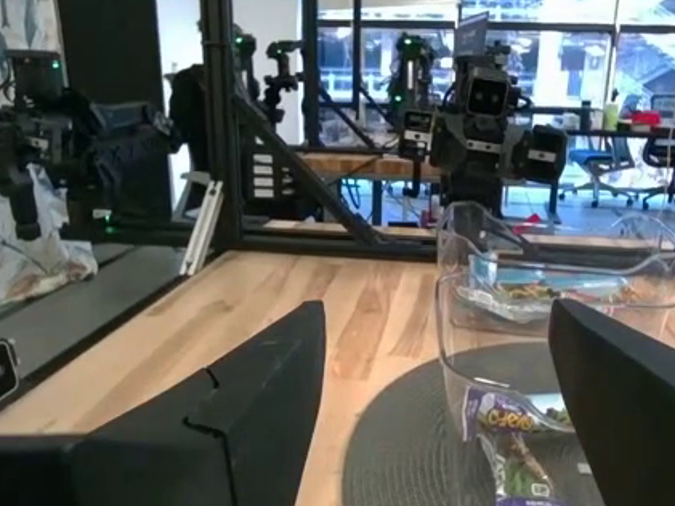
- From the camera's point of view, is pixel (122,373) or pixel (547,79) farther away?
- pixel (547,79)
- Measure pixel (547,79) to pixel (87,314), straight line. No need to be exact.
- 490cm
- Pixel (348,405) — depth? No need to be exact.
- 43cm
